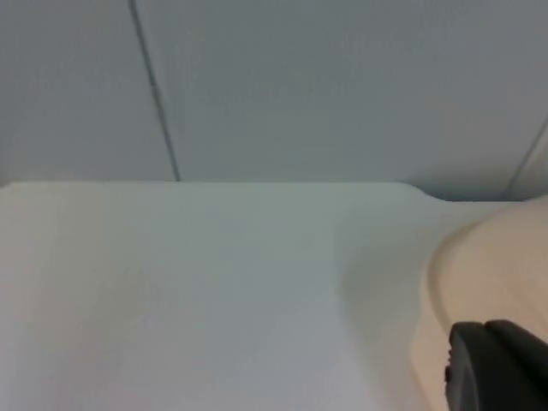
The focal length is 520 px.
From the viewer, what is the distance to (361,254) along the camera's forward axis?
574mm

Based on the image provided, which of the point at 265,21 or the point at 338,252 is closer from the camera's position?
the point at 265,21

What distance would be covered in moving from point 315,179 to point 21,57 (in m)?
0.330

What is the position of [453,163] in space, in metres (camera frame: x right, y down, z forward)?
(0.203, -0.059, 0.608)

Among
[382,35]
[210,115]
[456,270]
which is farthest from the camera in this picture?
[210,115]

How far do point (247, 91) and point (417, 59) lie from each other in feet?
0.527

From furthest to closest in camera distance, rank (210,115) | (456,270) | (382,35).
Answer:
(210,115) > (382,35) > (456,270)

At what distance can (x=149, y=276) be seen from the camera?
1.804ft

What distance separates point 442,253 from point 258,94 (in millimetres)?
232

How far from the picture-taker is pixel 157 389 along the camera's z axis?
481 millimetres

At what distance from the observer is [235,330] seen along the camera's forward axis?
20.36 inches

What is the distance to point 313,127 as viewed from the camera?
55.3 centimetres

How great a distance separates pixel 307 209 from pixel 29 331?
31.4 centimetres

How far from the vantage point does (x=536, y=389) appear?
90 mm

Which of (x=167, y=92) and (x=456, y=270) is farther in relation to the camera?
(x=167, y=92)

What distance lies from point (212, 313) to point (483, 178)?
1.179ft

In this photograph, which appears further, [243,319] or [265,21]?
[243,319]

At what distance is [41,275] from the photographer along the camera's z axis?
21.58 inches

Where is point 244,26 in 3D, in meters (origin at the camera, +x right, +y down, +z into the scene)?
(-0.028, -0.159, 0.447)

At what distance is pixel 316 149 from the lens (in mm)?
584

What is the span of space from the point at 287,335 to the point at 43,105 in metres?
0.328

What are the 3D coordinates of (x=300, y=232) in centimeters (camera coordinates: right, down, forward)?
(2.7, 2.0, 58.8)

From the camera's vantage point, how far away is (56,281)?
54.5cm
